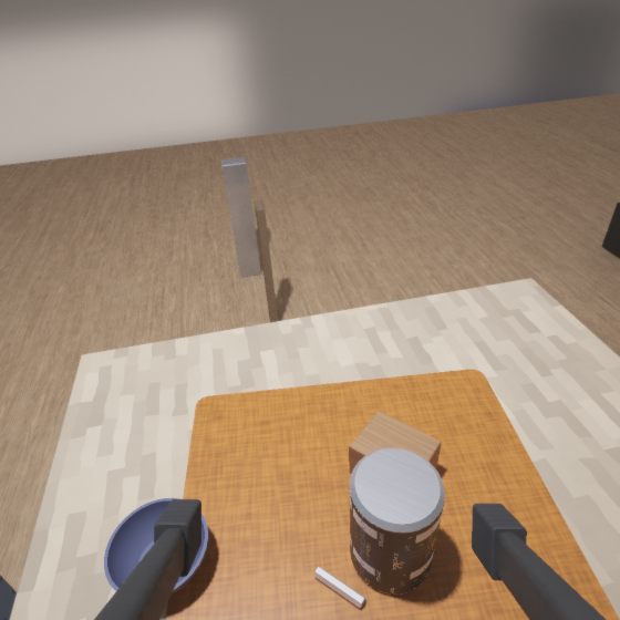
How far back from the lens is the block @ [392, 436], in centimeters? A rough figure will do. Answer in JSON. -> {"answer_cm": 48}
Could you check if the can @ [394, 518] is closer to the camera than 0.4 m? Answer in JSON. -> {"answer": true}
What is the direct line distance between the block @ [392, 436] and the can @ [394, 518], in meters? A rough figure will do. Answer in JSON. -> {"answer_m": 0.14}
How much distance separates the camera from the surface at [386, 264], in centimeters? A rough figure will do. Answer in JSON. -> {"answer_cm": 250}
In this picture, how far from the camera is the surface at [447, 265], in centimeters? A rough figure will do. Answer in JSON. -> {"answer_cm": 246}
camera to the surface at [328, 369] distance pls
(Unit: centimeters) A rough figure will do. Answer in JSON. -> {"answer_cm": 64}
